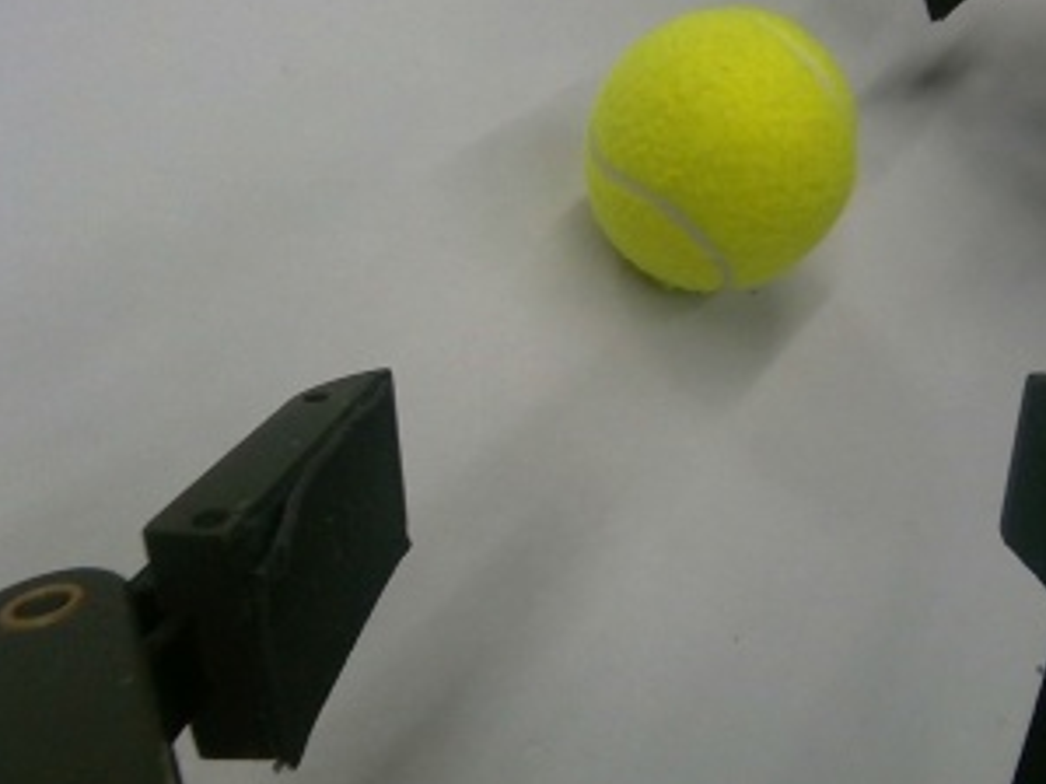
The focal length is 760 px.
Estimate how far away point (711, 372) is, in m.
0.20
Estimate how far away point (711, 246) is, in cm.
17.1
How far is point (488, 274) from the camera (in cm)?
19.1
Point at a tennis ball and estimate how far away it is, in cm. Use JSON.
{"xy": [722, 159], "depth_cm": 15.8}
